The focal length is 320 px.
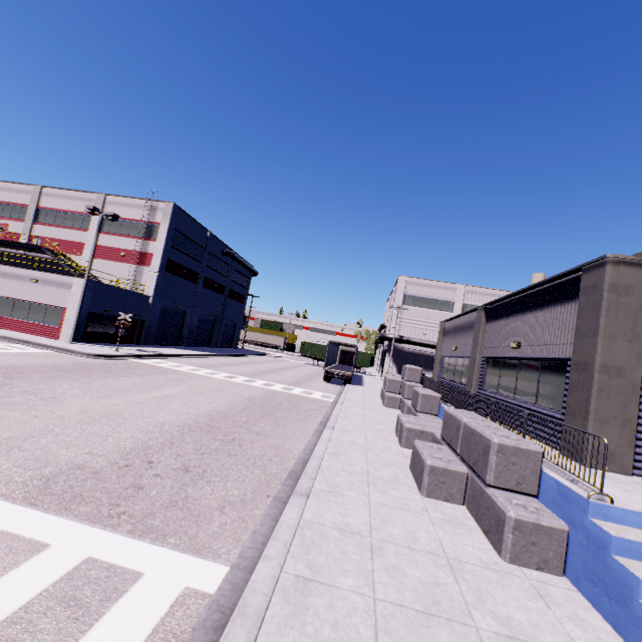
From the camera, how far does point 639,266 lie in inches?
301

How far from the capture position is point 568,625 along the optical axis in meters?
4.26

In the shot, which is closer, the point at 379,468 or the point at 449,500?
the point at 449,500

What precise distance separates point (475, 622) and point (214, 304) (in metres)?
45.7

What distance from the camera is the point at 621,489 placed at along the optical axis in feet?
20.1

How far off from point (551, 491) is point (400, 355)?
39.2 m

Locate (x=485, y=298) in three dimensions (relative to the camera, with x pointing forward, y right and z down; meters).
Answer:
(44.03, 22.50, -3.10)

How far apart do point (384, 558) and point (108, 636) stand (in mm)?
3611

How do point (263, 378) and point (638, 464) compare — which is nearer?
point (638, 464)

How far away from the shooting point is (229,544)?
5.05 metres

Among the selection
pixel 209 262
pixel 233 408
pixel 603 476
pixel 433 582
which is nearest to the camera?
pixel 433 582

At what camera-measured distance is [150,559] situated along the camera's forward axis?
14.6 ft

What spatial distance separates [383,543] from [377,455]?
15.6ft

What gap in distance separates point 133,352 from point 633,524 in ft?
90.6

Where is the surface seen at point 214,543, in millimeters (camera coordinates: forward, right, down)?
(5008, -1667, 3466)

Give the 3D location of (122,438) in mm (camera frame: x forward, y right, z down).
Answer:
(8430, -5203, 3095)

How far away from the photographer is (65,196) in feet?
115

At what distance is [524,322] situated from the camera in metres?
11.8

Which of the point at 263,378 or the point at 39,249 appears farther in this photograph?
the point at 39,249

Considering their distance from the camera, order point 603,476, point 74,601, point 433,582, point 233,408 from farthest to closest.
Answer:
point 233,408, point 603,476, point 433,582, point 74,601

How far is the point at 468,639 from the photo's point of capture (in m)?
3.74

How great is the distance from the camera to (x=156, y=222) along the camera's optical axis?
110 ft

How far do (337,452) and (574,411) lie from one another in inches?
248
